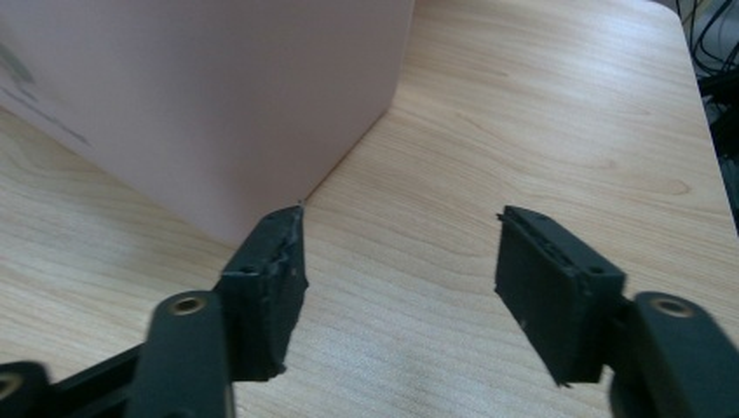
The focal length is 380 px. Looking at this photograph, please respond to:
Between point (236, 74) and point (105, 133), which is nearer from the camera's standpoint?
point (236, 74)

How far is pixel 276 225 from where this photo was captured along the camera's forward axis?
89mm

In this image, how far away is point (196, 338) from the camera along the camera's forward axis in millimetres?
57

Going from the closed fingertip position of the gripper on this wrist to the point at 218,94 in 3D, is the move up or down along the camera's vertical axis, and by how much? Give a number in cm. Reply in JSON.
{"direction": "up", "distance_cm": 3.9}

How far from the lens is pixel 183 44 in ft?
0.252

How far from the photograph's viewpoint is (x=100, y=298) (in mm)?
152

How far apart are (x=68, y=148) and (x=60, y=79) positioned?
0.085 metres

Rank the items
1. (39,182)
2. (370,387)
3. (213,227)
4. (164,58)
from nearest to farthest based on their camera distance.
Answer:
(164,58), (370,387), (213,227), (39,182)

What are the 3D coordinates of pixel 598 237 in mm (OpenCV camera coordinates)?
(114, 14, 187)

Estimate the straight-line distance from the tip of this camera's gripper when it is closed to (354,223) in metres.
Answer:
0.071

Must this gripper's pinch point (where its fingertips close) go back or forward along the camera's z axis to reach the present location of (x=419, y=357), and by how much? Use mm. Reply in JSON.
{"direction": "forward", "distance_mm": 35}

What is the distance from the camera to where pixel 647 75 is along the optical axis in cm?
27.6

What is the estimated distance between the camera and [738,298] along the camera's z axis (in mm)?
171

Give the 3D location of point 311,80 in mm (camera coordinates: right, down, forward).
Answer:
(-20, -45, 134)

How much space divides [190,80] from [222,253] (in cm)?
9.3

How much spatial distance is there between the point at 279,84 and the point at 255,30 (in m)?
0.023

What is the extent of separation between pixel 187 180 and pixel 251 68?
6.0 cm

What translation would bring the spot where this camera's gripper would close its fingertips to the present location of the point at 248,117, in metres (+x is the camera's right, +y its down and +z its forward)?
(-0.048, -0.036, 0.011)

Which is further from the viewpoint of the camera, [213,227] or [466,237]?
[466,237]

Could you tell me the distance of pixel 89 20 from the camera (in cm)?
7.4

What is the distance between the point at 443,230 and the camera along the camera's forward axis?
183 mm

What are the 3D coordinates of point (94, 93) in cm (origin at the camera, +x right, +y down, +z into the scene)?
(-8.8, -3.7, 12.1)

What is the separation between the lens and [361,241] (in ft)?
0.579

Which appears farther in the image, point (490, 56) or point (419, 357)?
point (490, 56)

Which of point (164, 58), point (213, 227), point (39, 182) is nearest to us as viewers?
point (164, 58)

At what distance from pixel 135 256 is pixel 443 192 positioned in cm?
14.7

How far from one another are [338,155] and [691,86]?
0.266m
